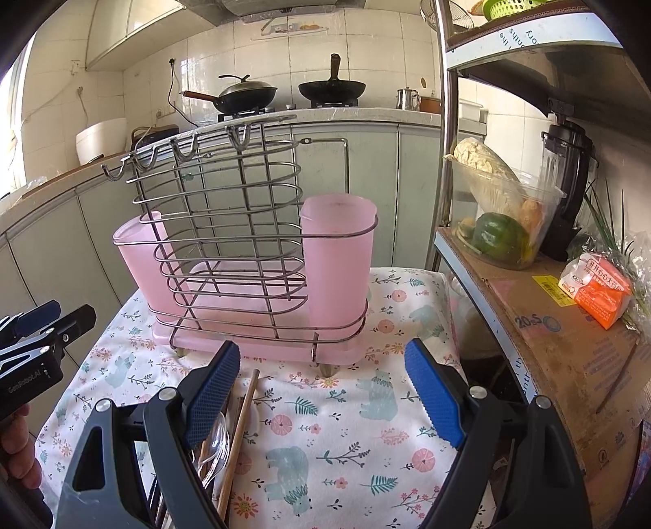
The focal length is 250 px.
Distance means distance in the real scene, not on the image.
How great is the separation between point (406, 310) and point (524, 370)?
17.8 cm

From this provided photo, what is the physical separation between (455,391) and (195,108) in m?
1.731

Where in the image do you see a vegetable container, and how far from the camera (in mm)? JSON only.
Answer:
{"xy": [501, 220], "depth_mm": 333}

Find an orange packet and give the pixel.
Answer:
(598, 289)

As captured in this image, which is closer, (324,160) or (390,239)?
(324,160)

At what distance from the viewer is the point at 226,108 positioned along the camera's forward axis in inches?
35.91

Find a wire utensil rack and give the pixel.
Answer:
[228, 228]

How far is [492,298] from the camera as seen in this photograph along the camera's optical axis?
29.8 cm

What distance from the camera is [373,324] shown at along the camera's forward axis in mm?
305

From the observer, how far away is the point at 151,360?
0.841ft

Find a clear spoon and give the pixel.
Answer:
[218, 444]

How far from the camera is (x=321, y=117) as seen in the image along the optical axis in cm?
75.4

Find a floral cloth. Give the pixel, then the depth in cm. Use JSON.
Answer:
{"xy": [334, 440], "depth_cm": 18.7}

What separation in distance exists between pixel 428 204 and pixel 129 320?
102.8 cm

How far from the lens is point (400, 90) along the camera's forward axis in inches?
36.22

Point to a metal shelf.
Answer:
(541, 326)

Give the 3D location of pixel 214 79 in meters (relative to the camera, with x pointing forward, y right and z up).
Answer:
(1.039, -0.655, 1.182)

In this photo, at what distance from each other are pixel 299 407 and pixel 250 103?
3.975 ft

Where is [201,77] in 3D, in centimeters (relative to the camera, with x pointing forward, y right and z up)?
(102.1, -74.4, 121.7)

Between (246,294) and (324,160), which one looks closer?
(246,294)

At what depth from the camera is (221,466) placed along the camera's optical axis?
161 mm

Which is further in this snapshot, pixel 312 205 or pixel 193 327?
pixel 193 327

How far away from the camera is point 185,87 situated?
3.423 feet
